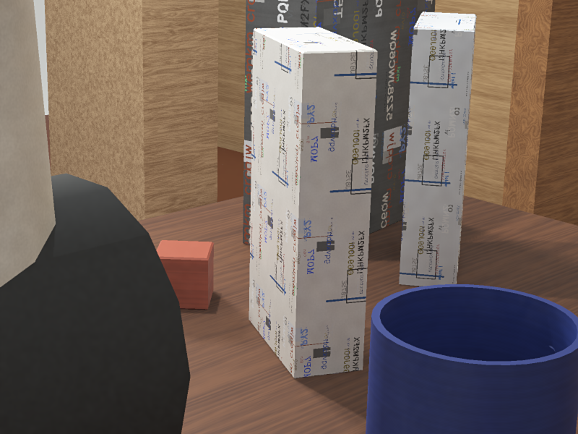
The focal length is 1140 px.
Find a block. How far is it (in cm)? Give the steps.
Location: (189, 271)
Opposite edges: (185, 241), (185, 309)
Apparent size = 309 − 241 = 68 px
True size ≈ 4.4 cm
Distance = focal length × true size / apparent size = 1140 × 4.4 / 68 = 73.8 cm
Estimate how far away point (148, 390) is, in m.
0.290
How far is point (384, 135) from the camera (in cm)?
83.7
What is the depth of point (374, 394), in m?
0.411
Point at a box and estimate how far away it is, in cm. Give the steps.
Location: (436, 147)
Opposite edges: (407, 147), (466, 151)
Apparent size = √((466 − 407)² + (151 − 147)²) = 59 px
True size ≈ 3.7 cm
Distance = focal length × true size / apparent size = 1140 × 3.7 / 59 = 71.5 cm
